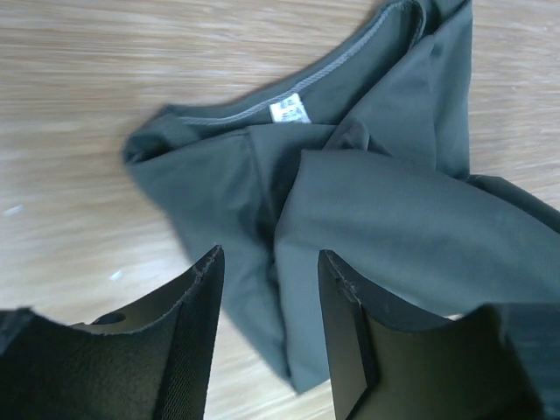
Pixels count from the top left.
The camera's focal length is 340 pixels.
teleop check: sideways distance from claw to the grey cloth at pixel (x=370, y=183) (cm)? right: 5.4
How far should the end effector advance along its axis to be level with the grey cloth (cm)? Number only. 5.3
